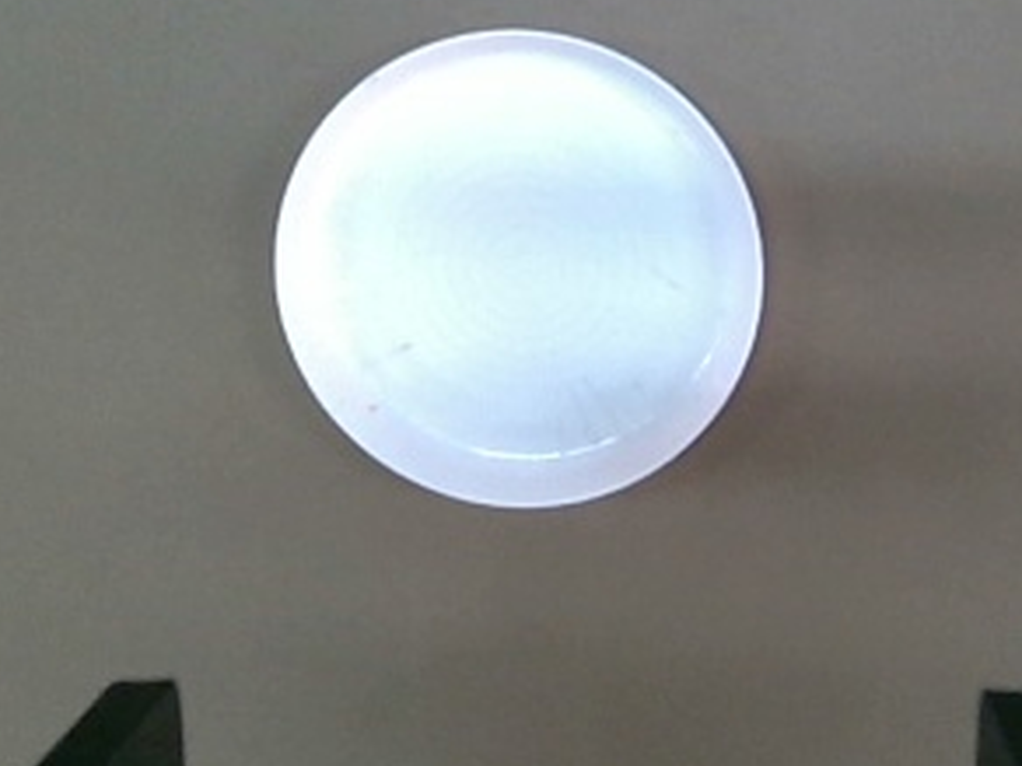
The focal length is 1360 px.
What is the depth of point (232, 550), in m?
0.554
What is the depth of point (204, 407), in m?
0.545
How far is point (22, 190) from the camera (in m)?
0.531
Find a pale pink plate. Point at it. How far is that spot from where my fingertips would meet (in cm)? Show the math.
Where the fingertips would meet: at (591, 722), depth ≈ 16.4 cm
Pale pink plate: at (516, 267), depth ≈ 52.9 cm
Ahead = object depth − fingertip depth = 52.9 − 16.4 = 36.5 cm
Right of the fingertips ≈ -5.3 cm
Down from the fingertips ≈ -4.5 cm
Total distance = √(ahead² + right² + down²) = √(36.5² + (-5.3)² + (-4.5)²) = 37.2 cm
